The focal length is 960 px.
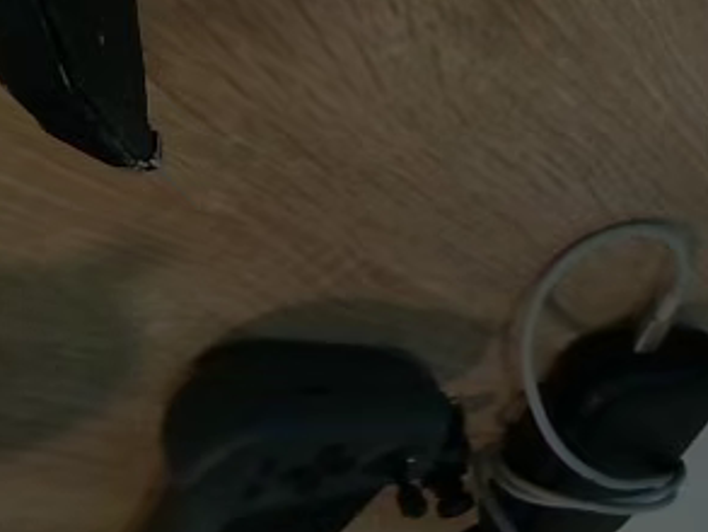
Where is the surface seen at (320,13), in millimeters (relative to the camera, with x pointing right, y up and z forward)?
(-7, 53, 200)

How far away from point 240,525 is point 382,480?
0.052 metres

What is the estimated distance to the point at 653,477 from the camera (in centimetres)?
40.6

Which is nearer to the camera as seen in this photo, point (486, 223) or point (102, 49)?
point (102, 49)

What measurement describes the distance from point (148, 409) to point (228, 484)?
1.45 inches

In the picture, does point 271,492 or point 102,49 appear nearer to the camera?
point 102,49

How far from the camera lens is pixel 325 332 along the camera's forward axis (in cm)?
31.2

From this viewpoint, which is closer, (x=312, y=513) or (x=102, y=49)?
(x=102, y=49)

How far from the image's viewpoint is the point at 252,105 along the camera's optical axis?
0.714 feet

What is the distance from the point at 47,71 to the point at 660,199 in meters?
0.266

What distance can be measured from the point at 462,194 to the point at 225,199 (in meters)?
0.072

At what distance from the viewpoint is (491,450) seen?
429 millimetres

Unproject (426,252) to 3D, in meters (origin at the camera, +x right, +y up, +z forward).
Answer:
(0.023, 0.004, 0.298)

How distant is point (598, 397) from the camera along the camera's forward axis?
37.1 centimetres

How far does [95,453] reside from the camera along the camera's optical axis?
313mm

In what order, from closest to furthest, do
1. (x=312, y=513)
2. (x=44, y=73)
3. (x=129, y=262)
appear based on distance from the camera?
(x=44, y=73)
(x=129, y=262)
(x=312, y=513)

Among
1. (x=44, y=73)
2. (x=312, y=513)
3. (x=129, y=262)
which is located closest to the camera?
(x=44, y=73)

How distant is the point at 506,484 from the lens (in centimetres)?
41.8

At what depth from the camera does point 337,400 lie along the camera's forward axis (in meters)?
0.297

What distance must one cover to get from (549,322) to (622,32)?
153mm

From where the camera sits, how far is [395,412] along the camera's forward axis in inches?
12.19

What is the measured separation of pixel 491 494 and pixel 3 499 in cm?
21.4

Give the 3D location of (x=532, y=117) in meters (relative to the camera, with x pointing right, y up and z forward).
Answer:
(0.048, 0.040, 0.255)
